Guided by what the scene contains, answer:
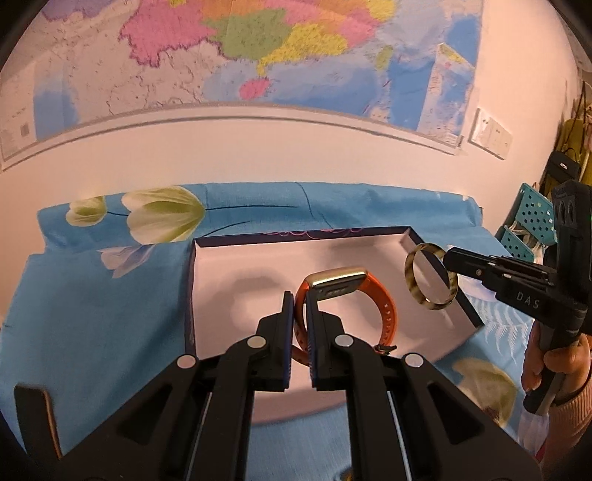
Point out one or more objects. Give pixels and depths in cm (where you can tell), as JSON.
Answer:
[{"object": "dark blue tray", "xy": [189, 296], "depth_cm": 18.0}, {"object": "teal basket", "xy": [533, 222]}, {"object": "phone", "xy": [41, 414]}, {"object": "orange wristband watch", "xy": [377, 296], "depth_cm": 13.8}]

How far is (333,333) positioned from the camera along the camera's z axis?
0.271ft

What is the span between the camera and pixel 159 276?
0.212 m

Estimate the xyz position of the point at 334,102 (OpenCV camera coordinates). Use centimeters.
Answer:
(5.0, -18.6, 26.8)

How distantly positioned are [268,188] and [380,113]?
0.681 feet

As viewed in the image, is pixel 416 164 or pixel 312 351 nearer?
pixel 312 351

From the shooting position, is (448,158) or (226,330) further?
(448,158)

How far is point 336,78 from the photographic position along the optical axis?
246 millimetres

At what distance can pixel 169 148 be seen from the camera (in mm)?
246

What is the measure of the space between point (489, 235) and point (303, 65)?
0.553m

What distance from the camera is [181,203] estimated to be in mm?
277

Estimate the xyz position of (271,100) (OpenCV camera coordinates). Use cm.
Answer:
(-3.3, -17.4, 24.7)

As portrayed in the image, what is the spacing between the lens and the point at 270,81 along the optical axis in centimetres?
23.0

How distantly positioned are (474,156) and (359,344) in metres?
0.577

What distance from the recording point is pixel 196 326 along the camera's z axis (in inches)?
7.06

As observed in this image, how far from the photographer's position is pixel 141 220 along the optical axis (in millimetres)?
265

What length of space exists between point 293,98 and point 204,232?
0.724 feet

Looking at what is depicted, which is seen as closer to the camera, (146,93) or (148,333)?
(148,333)
